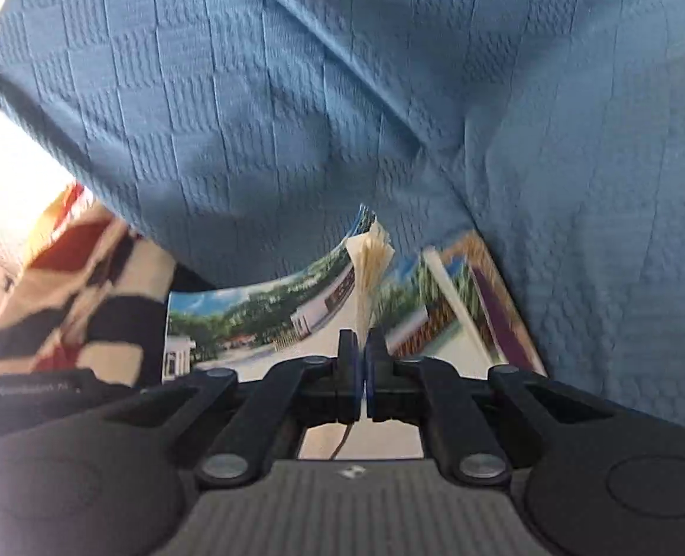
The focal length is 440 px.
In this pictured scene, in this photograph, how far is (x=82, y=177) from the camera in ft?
1.677

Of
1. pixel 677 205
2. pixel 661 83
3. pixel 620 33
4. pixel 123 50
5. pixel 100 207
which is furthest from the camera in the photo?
pixel 100 207

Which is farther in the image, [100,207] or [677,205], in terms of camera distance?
[100,207]

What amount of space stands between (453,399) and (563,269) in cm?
24.4

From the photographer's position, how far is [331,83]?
424 millimetres

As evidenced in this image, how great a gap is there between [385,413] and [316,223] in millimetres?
459

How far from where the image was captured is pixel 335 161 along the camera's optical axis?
497 mm

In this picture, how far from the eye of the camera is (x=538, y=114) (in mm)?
369

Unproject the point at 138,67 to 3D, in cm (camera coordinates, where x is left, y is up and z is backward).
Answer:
(23.7, 23.5, -41.9)

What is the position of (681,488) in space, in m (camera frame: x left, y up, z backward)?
(-0.048, -0.032, -0.043)

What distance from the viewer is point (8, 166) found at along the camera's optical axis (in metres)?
1.581

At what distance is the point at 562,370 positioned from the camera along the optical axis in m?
0.246

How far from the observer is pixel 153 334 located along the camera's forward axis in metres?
0.542

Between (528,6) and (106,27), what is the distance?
0.466m

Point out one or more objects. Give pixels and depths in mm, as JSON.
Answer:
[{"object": "striped blanket", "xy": [83, 295], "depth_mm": 565}]

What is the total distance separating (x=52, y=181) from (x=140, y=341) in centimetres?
158.5

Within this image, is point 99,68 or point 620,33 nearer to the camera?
point 620,33

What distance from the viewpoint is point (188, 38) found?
0.397m
